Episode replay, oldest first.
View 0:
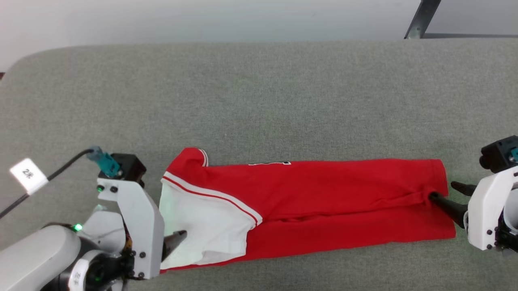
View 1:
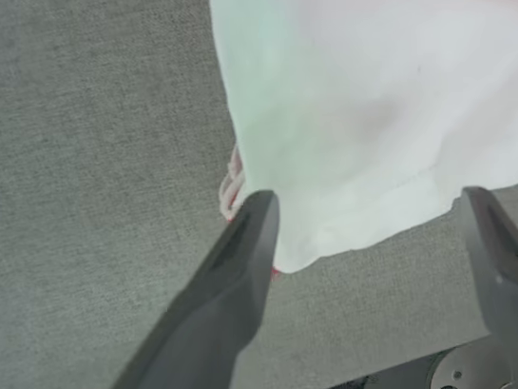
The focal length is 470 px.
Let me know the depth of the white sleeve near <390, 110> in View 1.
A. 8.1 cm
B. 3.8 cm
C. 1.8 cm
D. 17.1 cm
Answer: D.
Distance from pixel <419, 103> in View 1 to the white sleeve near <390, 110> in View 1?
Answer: 1.2 cm
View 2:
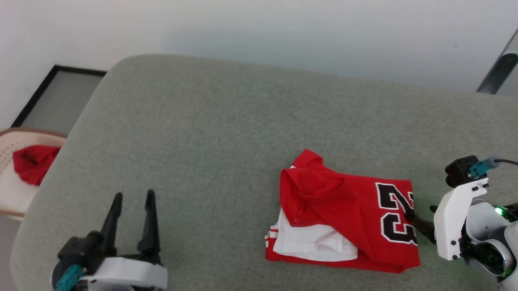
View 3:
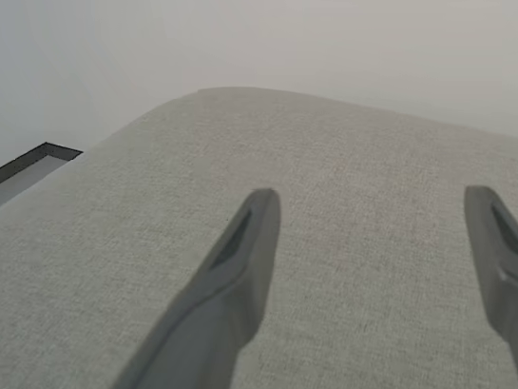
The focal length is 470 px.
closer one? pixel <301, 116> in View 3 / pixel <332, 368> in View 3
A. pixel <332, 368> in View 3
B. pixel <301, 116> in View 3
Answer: A.
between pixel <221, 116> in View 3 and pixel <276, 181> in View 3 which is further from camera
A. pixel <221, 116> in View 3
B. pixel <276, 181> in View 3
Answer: A.
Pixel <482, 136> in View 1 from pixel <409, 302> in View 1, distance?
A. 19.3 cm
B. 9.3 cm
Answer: B.
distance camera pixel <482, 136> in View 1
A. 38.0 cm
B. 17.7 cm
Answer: B.
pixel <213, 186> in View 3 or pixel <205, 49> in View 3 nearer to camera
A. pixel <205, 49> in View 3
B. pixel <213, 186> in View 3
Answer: B.
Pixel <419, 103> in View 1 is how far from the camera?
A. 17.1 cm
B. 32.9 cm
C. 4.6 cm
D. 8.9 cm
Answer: A.
